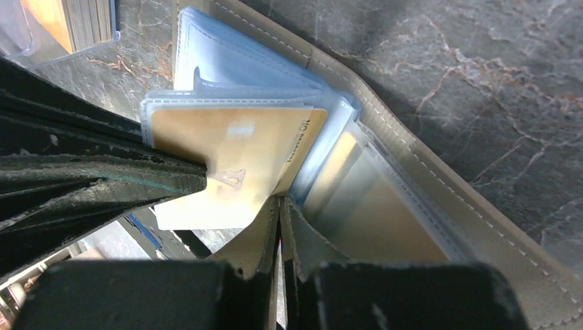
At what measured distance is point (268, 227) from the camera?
0.103 m

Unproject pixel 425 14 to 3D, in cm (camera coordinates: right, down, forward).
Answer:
(3.4, -3.8, 8.2)

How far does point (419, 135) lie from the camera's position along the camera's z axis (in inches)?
3.94

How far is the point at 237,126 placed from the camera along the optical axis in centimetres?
10.3

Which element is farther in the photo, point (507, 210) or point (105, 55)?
point (105, 55)

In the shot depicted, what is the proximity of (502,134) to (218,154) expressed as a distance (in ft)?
0.279

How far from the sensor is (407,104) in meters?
0.097

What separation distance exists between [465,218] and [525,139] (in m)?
0.028

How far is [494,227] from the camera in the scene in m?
0.096

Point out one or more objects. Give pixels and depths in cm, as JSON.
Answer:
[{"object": "orange credit card", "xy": [241, 152], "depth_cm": 11.5}]

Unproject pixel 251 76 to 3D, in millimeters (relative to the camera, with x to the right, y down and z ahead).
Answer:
(-14, -31, 113)

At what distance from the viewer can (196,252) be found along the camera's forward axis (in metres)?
0.285

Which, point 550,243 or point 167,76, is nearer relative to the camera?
point 550,243

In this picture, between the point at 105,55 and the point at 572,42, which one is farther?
the point at 105,55

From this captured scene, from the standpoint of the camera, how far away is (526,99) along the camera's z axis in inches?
3.10

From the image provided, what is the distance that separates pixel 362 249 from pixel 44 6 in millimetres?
183

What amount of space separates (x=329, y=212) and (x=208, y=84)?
0.216ft

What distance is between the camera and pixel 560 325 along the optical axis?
0.321 feet
